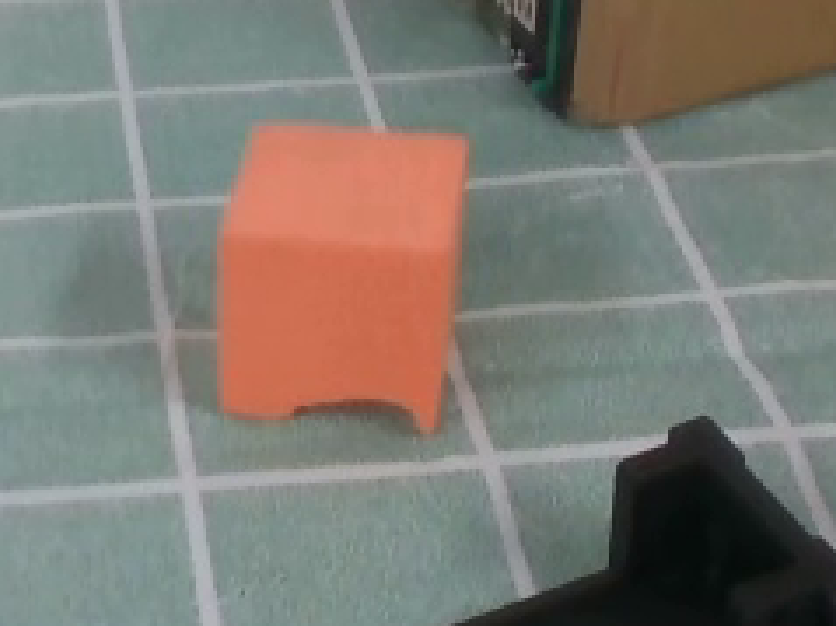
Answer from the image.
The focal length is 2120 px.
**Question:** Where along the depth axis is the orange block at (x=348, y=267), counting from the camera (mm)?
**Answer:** The depth is 328 mm.

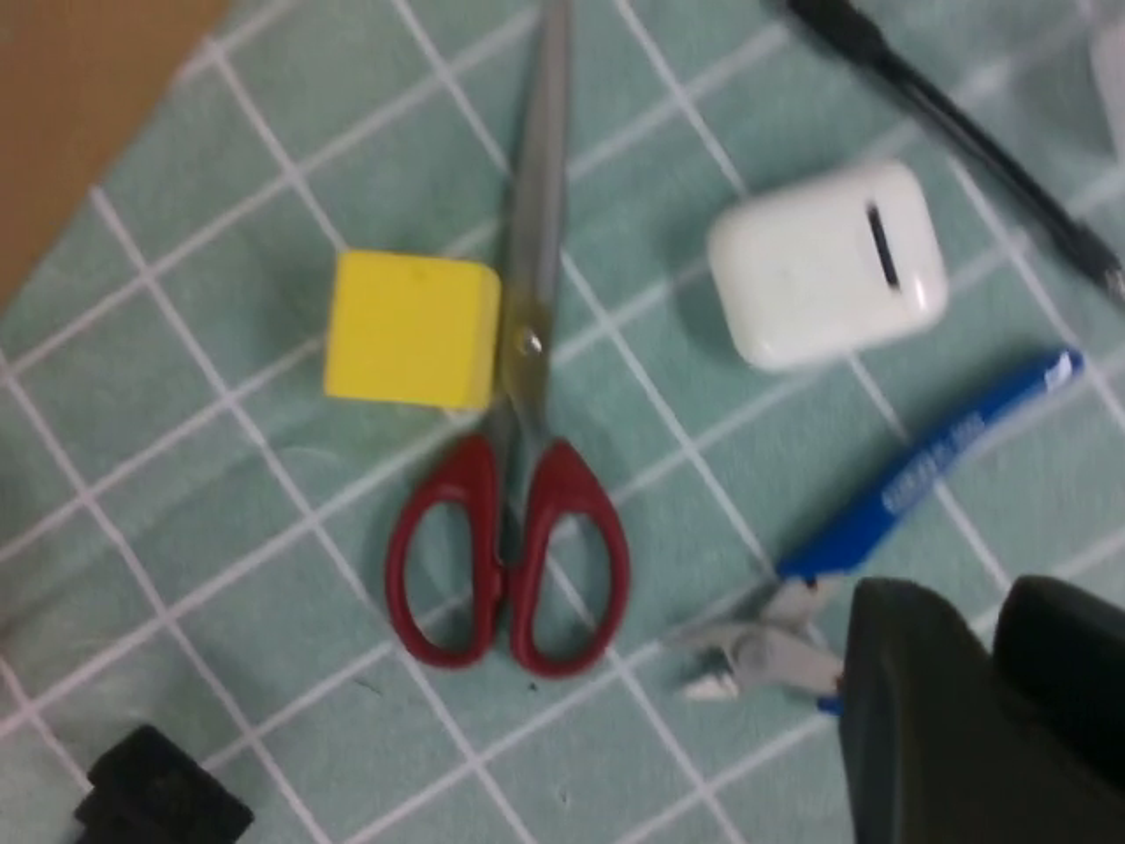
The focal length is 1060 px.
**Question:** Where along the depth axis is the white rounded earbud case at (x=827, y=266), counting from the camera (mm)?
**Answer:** The depth is 254 mm.

